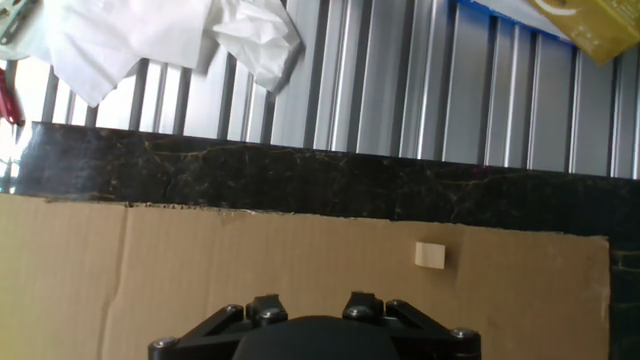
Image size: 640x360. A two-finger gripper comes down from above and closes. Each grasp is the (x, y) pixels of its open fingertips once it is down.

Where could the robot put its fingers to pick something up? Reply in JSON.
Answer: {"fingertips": [[403, 252], [450, 255]]}

